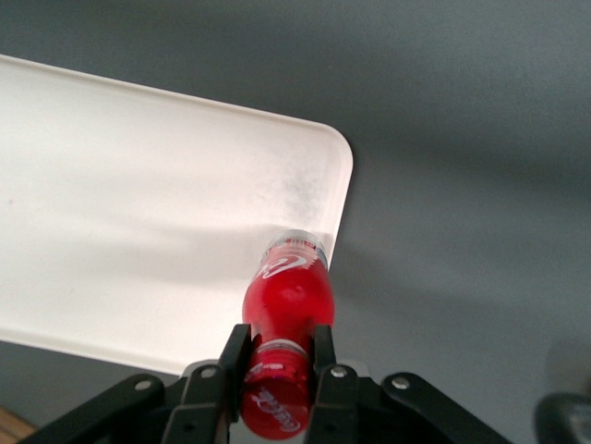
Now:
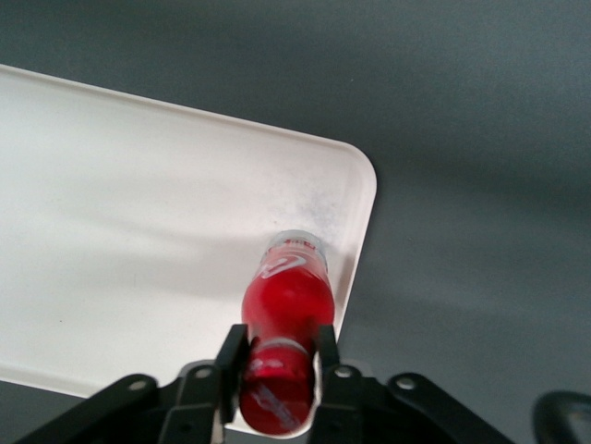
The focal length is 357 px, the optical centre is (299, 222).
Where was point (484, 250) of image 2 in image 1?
[452, 220]
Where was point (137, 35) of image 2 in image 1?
[134, 28]
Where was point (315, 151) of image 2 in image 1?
[297, 132]
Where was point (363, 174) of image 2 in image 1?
[341, 152]
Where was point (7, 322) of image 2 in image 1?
[22, 292]
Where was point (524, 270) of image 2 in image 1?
[488, 238]
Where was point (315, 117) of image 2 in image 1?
[297, 101]
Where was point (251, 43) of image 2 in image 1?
[238, 34]
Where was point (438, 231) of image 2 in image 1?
[410, 204]
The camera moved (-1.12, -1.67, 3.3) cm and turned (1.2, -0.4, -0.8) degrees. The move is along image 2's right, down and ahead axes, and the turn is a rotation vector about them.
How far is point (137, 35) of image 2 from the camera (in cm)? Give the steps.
In image 1: (134, 28)
Lens distortion: small
With the camera's turn undone = (134, 28) rotated by (-1.2, 0.4, 0.8) degrees = (141, 36)
Parallax in x = 141 - 137 = 4 px, too small to triangulate
Depth ~ 28.1 cm
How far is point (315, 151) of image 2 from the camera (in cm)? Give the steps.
In image 1: (297, 132)
Lens distortion: small
With the camera's turn undone = (297, 132) rotated by (-1.2, 0.4, 0.8) degrees = (301, 140)
Parallax in x = 301 - 315 = -14 px
Pixels from centre = 301 - 299 = 2 px
Depth = (focal length * move right - pixels from centre * move ahead) / parallax = (357 * (-1.12) - 2 * 3.3) / (-14) = (-399.84 - 6.6) / (-14) = -406.44 / (-14) = 29.0 cm
